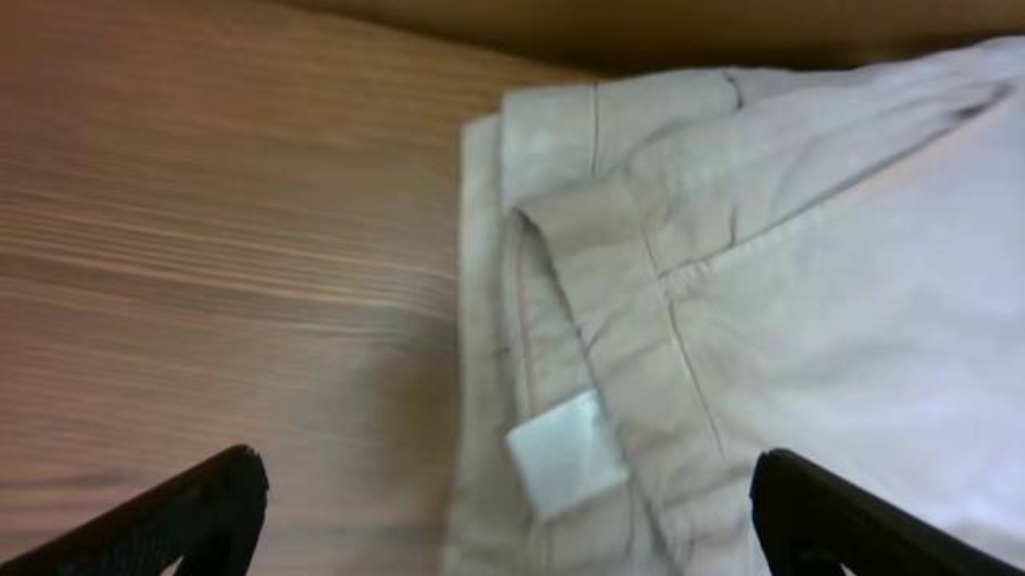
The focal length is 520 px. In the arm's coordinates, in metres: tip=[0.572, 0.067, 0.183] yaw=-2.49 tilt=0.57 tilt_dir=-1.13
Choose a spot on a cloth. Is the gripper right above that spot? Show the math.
Cloth: pixel (742, 240)
Going straight down, the gripper lands at: (462, 395)
Offset right in the picture: about 0.106 m
Offset up in the picture: about 0.068 m
Picture right, in the arm's axes = (cos(yaw), sin(yaw)) = (cos(-2.49), sin(-2.49)) = (-0.795, -0.606)
Picture up, in the arm's axes = (-sin(yaw), cos(yaw)) = (0.606, -0.795)
Move = offset right * picture right + offset up * picture up = 0.106 * (-0.795, -0.606) + 0.068 * (0.606, -0.795) = (-0.043, -0.118) m
Target = tip + move = (0.572, 0.067) + (-0.043, -0.118) = (0.529, -0.051) m
Length of the move = sqrt((-0.043)^2 + (-0.118)^2) = 0.126 m
Lined up (within 0.02 m)? 0.126 >= 0.02, so no
